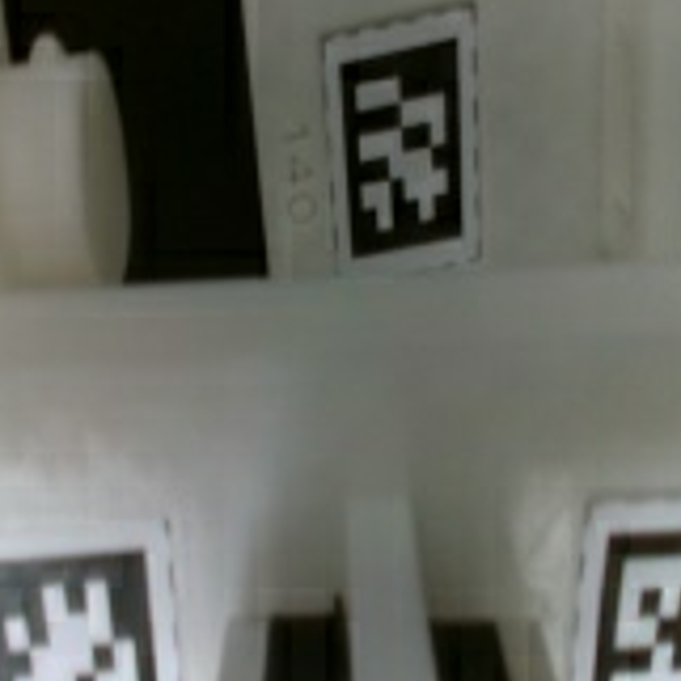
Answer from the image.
Hey, which is nearer the camera, the point at [327, 234] or the point at [226, 458]?
Answer: The point at [226, 458] is nearer the lens.
Hey, which is nearer the camera, the point at [52, 661] or the point at [374, 90]?
Answer: The point at [52, 661] is nearer the lens.
Hey, which is nearer the camera, the point at [543, 611] or the point at [264, 230]?
Answer: The point at [543, 611] is nearer the lens.
